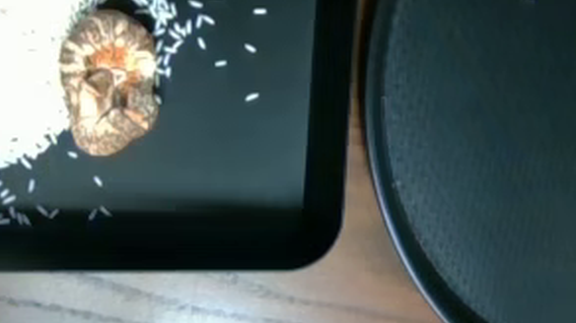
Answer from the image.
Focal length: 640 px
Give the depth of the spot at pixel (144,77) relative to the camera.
Approximately 29.2 centimetres.
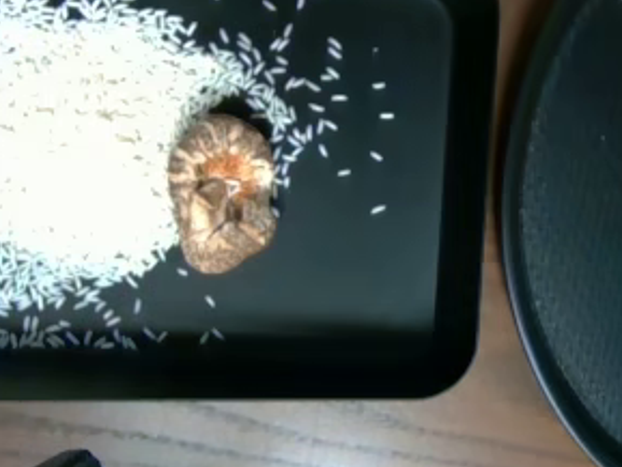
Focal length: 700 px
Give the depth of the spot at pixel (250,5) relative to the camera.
Approximately 30.9 centimetres.
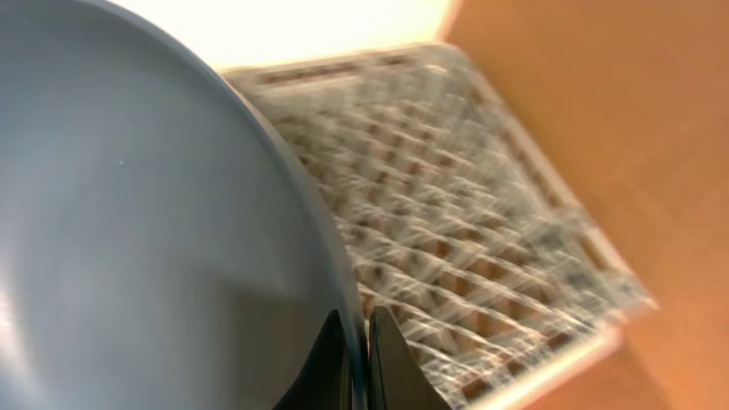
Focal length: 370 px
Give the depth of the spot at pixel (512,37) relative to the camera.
Approximately 54.9 centimetres.
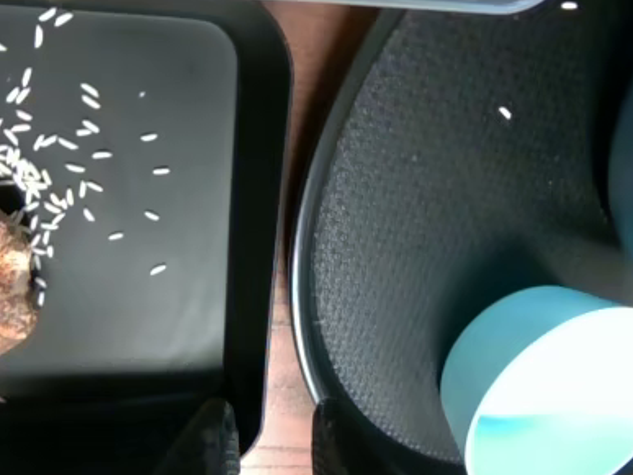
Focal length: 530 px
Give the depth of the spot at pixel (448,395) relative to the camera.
Approximately 28.0 centimetres.
